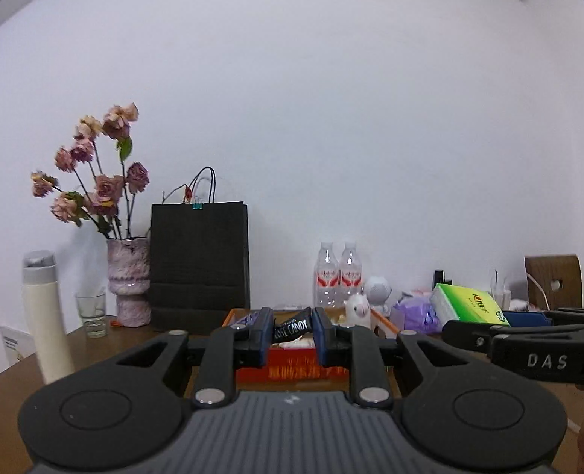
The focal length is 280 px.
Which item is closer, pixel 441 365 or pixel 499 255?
pixel 441 365

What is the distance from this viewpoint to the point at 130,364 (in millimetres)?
71

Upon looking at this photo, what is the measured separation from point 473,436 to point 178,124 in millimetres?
883

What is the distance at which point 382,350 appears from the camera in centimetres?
8.8

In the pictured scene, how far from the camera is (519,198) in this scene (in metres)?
0.804

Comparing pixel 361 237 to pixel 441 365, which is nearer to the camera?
pixel 441 365

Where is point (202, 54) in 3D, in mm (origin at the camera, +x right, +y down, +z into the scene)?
(-289, -595, 738)

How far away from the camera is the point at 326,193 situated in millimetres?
768

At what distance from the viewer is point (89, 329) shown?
0.527m

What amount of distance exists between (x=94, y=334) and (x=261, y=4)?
1147 mm

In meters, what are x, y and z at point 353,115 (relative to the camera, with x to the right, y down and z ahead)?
(0.180, -0.360, 0.767)

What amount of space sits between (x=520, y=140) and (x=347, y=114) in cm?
75.8

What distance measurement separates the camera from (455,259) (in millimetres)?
793

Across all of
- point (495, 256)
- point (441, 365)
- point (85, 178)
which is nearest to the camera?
point (441, 365)

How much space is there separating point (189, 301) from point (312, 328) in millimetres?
594

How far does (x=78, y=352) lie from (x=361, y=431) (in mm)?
648

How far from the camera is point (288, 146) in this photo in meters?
0.759

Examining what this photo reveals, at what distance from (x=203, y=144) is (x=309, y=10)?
62.1 cm

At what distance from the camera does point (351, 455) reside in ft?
0.130

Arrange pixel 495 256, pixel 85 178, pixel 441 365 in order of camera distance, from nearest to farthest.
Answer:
pixel 441 365 → pixel 85 178 → pixel 495 256

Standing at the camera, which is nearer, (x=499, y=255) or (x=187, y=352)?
(x=187, y=352)

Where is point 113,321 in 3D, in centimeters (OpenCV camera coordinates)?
(-48.9, 22.9, 63.2)

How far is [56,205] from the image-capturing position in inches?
19.25
